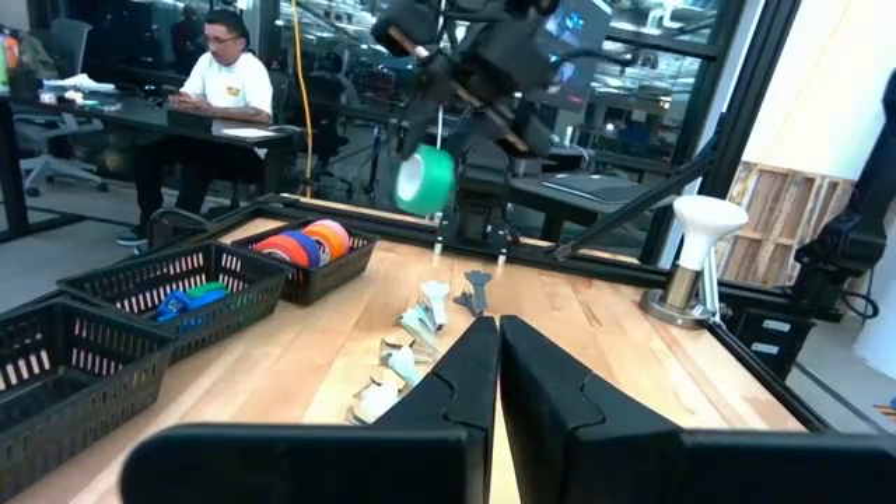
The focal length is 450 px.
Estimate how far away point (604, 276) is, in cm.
76.8
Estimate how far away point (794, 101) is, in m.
2.950
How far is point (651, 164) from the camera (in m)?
3.551
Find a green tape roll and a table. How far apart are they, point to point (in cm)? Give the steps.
Green tape roll: at (424, 182), depth: about 39.4 cm
Table: at (123, 118), depth: about 186.4 cm
Gap across the image: about 143.7 cm
Depth gap = 186.4 - 39.4 = 147.0 cm
Total distance = sqrt(gap across the image^2 + depth gap^2) = sqrt(143.7^2 + 147.0^2) = 205.6 cm
